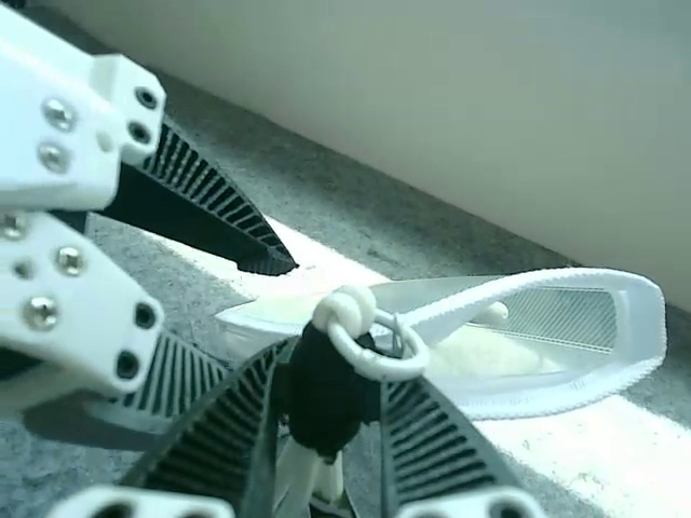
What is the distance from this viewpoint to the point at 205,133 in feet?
1.612

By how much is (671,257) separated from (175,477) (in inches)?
18.68

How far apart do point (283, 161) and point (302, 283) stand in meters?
0.174

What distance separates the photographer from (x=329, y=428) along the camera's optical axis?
0.113 metres

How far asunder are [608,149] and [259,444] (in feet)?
1.361

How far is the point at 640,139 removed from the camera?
15.71 inches

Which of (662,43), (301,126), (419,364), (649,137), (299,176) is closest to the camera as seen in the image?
(419,364)

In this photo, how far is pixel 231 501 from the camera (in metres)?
0.079

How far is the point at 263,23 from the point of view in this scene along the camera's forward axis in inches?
19.15

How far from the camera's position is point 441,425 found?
9.3 centimetres

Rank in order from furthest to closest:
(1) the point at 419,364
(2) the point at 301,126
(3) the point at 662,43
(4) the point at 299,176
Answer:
(2) the point at 301,126
(4) the point at 299,176
(3) the point at 662,43
(1) the point at 419,364

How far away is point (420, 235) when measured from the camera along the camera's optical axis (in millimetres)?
443

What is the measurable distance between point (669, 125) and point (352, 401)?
393 millimetres

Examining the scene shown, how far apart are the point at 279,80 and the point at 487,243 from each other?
0.899 feet

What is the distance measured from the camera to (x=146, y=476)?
7.7cm

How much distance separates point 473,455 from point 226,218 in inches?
4.27

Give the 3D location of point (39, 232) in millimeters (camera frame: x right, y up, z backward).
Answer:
(-57, 5, -86)

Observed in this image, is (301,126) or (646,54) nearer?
(646,54)

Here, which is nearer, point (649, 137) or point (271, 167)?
point (649, 137)

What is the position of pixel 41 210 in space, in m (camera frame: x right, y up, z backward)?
(-0.058, 0.009, -0.090)

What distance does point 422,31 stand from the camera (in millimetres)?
427

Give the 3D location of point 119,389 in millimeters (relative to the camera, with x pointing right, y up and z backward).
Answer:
(-46, -25, -94)

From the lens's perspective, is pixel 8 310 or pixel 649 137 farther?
pixel 649 137
